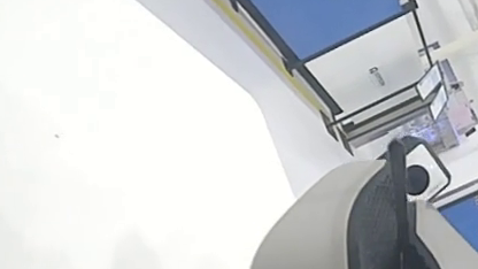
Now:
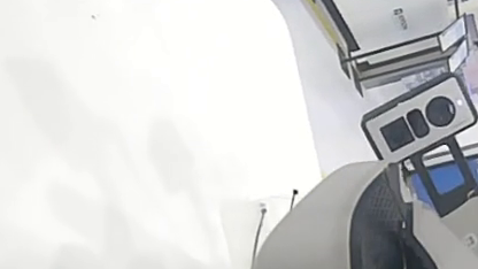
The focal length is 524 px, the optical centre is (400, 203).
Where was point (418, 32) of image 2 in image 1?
[396, 86]
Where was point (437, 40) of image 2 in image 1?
[415, 90]
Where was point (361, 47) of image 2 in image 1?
[344, 109]
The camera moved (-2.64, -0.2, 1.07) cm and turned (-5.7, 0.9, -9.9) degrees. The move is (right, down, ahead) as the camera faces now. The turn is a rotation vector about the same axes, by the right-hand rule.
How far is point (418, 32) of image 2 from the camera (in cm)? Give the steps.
In image 1: (396, 86)
Lens distortion: small
Corrected for the turn = (396, 86) rotated by (5.7, -0.9, 9.9) degrees = (413, 30)
Parallax in x = 413 - 418 = -5 px, too small to triangulate
Depth ≈ 353.8 cm
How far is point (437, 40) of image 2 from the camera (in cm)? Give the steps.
In image 1: (415, 90)
Lens distortion: small
Corrected for the turn = (415, 90) rotated by (5.7, -0.9, 9.9) degrees = (431, 38)
Parallax in x = 431 - 437 = -6 px, too small to triangulate
Depth ≈ 346.0 cm
